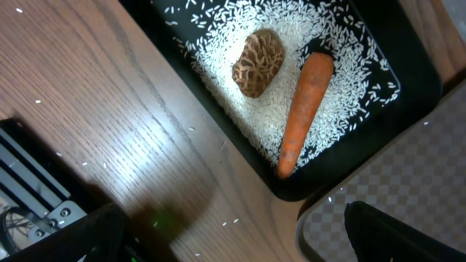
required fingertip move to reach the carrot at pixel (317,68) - 8 centimeters right, 3 centimeters up, 15 centimeters forward
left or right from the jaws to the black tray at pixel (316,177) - right
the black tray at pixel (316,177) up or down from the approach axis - down
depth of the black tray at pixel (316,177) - 26 centimeters
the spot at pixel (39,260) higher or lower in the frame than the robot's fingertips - lower
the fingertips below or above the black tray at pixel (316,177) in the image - below
